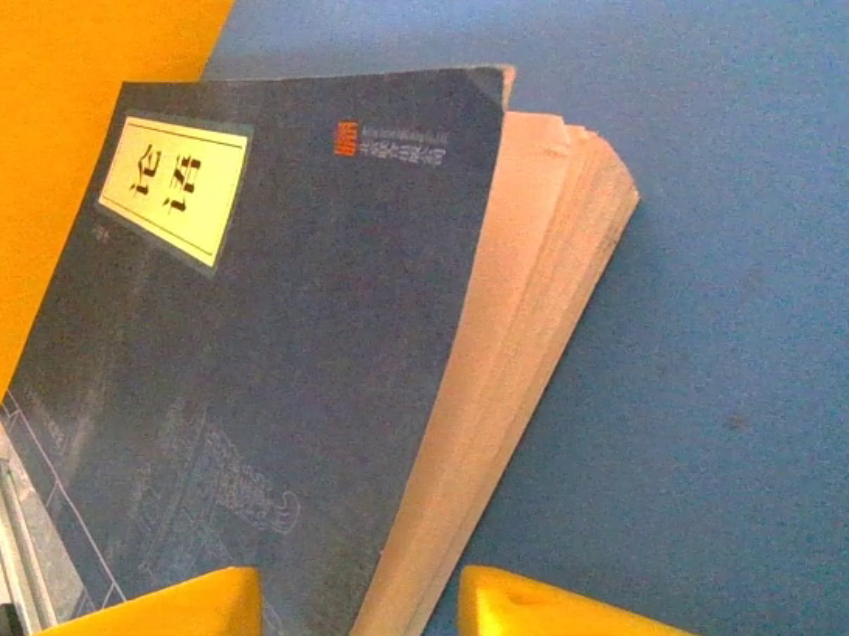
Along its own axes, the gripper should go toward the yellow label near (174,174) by 0.05 m left and 0.05 m up.
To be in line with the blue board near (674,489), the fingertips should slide 0.05 m right.
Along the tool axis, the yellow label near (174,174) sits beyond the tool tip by 0.10 m.
